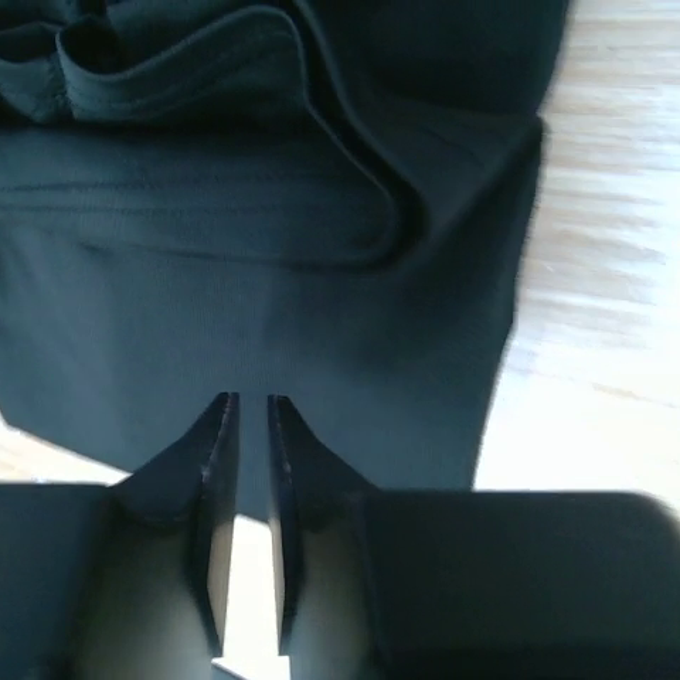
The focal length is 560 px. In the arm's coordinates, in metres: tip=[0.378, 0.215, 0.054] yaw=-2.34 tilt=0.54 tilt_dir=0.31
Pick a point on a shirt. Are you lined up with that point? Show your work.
Shirt: pixel (230, 284)
Where the gripper would land: (294, 350)
Offset right in the image ~ -0.023 m
Offset up in the image ~ 0.017 m
Image right, in the arm's axes = (cos(yaw), sin(yaw)) = (cos(-2.34), sin(-2.34)) = (-0.696, -0.718)
Image up, in the arm's axes = (-sin(yaw), cos(yaw)) = (0.718, -0.696)
Move = offset right * image right + offset up * image up = -0.023 * (-0.696, -0.718) + 0.017 * (0.718, -0.696) = (0.028, 0.005) m
New position = tip + move = (0.378, 0.215) + (0.028, 0.005) = (0.406, 0.220) m
Distance to move = sqrt(0.028**2 + 0.005**2) = 0.028 m
Lined up (within 0.02 m)? 0.028 >= 0.02, so no
